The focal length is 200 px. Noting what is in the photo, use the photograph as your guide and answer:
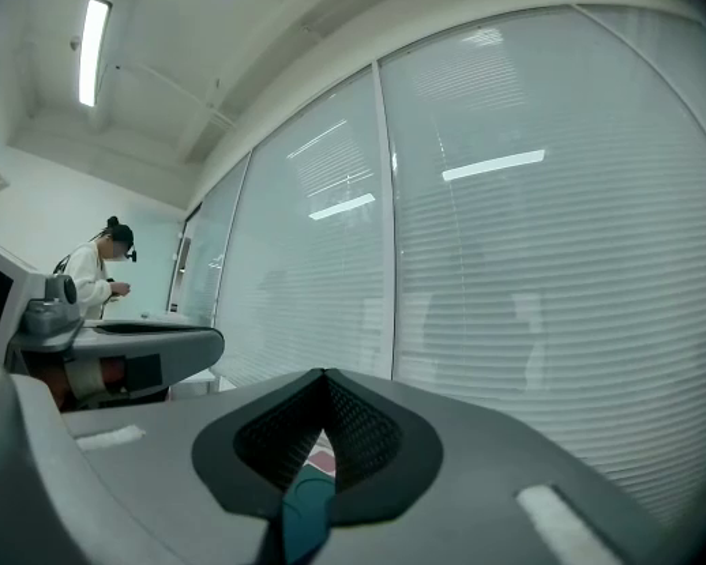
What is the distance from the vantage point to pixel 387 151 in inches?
22.93

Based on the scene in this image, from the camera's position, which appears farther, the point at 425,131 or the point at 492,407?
the point at 425,131

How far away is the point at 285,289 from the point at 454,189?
2.025 feet

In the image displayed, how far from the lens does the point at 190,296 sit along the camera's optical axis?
4.613 feet

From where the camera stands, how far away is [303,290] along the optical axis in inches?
26.52

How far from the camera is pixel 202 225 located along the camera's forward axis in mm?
1593

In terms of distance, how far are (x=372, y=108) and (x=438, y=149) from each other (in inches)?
15.17

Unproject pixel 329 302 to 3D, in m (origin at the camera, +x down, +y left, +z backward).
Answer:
(0.061, 0.070, -0.607)

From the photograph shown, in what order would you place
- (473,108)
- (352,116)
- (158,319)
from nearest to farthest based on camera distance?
(473,108) < (352,116) < (158,319)

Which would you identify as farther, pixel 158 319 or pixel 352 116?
pixel 158 319

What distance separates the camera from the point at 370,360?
0.504m

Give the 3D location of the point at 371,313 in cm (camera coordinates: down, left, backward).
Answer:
(8.0, -4.8, -52.7)

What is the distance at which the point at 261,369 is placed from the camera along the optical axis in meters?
0.723

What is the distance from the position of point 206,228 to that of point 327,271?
150.8 centimetres

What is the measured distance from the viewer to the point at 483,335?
383 mm

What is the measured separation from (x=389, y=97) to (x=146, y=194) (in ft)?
10.764

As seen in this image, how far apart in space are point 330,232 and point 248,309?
1.696 ft

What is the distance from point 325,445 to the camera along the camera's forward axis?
497 millimetres

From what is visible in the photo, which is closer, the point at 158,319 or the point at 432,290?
the point at 432,290

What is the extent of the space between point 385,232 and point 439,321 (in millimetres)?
265

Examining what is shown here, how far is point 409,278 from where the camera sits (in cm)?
49.3

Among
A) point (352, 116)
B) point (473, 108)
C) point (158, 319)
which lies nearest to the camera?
point (473, 108)

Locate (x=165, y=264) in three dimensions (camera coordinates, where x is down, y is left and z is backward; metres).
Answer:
(-0.215, 2.471, -2.101)
